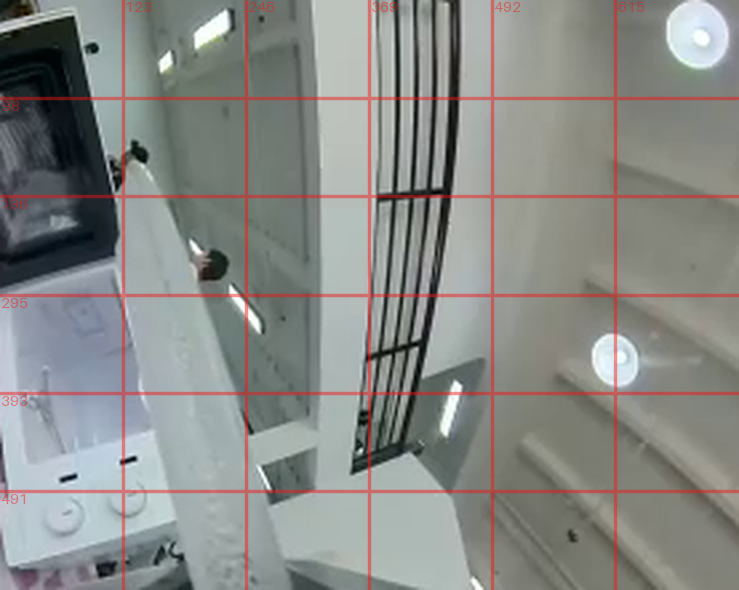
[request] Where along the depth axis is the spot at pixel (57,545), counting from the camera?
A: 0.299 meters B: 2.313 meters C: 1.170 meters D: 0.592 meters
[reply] A: 0.299 meters
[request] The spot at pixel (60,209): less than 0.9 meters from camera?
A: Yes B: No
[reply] A: Yes
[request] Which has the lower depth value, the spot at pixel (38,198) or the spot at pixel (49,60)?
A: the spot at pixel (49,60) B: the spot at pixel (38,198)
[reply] A: the spot at pixel (49,60)
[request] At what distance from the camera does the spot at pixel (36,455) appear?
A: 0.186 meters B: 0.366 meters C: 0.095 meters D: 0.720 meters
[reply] B: 0.366 meters
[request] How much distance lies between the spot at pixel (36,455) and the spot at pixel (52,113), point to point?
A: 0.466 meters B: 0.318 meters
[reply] A: 0.466 meters
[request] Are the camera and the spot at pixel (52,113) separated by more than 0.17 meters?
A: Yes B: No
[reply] A: Yes
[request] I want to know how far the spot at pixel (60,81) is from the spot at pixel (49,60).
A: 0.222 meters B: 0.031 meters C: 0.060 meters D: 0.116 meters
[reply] B: 0.031 meters
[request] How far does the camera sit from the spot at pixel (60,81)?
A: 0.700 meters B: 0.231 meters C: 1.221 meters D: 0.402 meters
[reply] D: 0.402 meters
